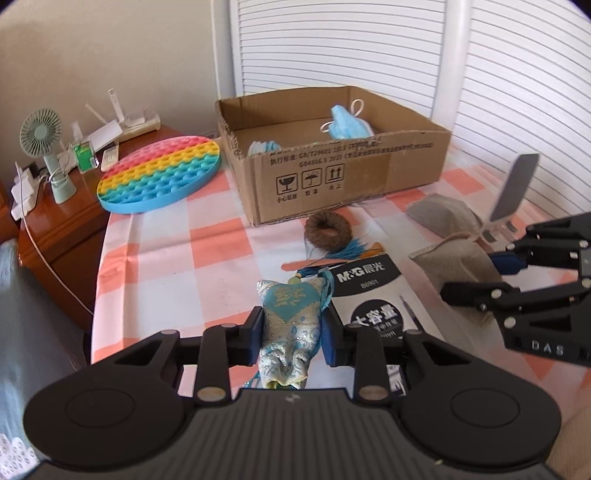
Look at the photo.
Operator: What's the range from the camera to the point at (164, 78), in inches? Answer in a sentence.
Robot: In this image, the depth of the point at (164, 78) is roughly 28.3in.
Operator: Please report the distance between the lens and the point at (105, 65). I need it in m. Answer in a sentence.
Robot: Measured from the camera, the point at (105, 65) is 0.541m away.
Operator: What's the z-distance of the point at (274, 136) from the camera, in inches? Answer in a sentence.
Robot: In this image, the depth of the point at (274, 136) is roughly 15.9in.
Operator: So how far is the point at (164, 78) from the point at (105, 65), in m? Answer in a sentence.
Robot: Taking depth into account, the point at (164, 78) and the point at (105, 65) are 0.226m apart.
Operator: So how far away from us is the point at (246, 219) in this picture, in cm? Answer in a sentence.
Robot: The distance from the camera to the point at (246, 219) is 27.0cm.
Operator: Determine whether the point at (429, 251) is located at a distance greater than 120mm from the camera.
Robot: yes
